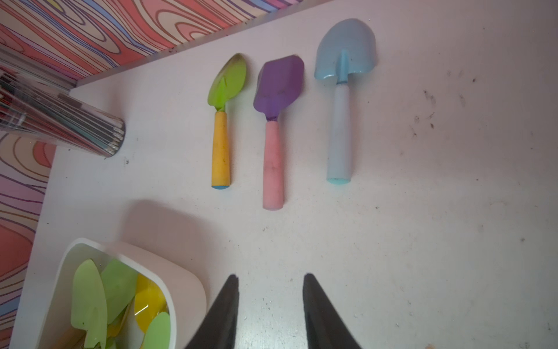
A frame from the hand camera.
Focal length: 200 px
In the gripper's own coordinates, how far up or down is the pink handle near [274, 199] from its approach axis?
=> 4.0 cm down
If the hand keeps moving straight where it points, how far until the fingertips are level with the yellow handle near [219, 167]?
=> 17.9 cm
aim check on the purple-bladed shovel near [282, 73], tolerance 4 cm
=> no
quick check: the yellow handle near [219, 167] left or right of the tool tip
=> left
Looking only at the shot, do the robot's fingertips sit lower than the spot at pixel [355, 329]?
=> no
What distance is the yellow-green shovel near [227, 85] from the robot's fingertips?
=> 26.6 cm
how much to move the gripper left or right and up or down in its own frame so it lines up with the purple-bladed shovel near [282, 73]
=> 1.5 cm to the right / 8.4 cm up
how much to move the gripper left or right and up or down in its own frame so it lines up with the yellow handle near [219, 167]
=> 7.0 cm to the left / 2.4 cm down
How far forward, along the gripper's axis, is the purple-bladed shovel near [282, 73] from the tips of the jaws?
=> 23.0 cm
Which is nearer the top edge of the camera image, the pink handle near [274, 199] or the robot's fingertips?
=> the pink handle near [274, 199]
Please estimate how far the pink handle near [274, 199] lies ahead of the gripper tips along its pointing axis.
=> 13.1 cm
